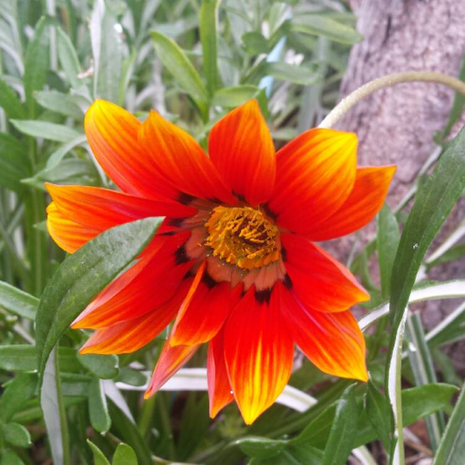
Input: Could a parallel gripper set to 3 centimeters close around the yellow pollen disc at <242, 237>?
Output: yes
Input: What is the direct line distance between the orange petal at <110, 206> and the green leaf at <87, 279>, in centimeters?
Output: 2.4 centimeters
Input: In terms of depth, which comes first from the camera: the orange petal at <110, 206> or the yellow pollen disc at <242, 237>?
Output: the orange petal
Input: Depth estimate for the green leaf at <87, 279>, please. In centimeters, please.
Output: 17.2 centimeters
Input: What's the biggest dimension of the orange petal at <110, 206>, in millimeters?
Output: 30 millimeters
